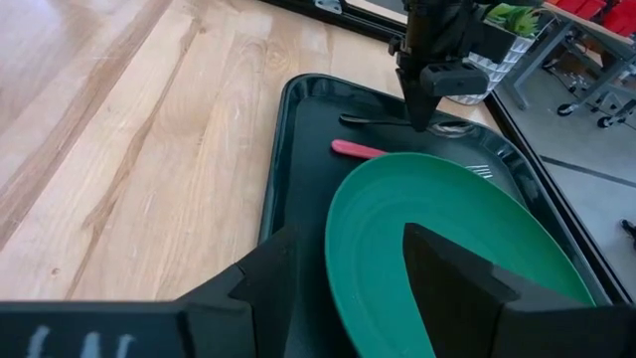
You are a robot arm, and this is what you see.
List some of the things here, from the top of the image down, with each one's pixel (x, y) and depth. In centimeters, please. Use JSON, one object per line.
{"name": "fork with red handle", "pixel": [341, 146], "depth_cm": 35.1}
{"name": "dark green tray", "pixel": [305, 174], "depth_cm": 31.6}
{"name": "green plate", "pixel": [369, 213], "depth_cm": 29.3}

